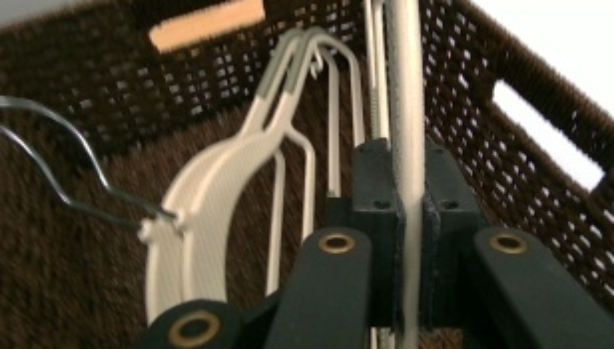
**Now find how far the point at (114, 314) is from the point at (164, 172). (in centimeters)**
about 9.9 centimeters

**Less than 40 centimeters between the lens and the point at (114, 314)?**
yes

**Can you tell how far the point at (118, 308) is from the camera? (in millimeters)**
about 277 millimeters

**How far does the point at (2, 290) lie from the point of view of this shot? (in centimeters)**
about 18.0 centimeters

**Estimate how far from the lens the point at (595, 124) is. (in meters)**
about 0.188 meters

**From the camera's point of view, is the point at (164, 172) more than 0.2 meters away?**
yes

